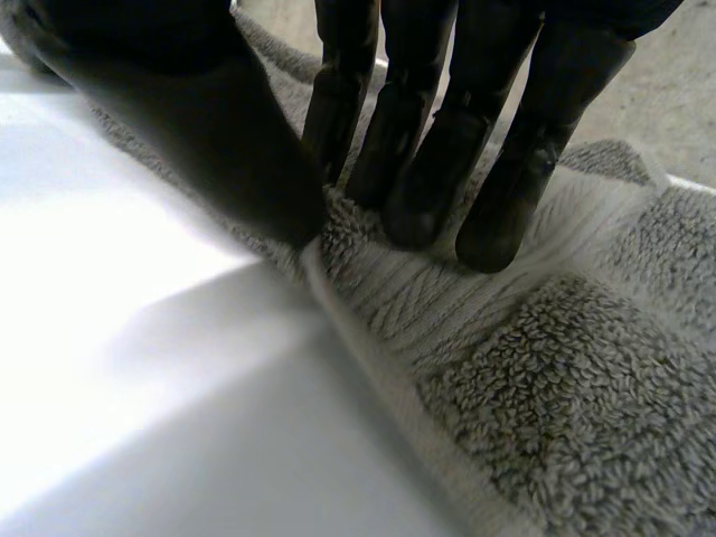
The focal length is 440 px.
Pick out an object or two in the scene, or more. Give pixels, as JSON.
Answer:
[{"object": "towel", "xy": [559, 382]}]

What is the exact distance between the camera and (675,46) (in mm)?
476

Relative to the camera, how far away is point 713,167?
486mm

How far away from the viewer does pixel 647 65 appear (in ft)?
1.62
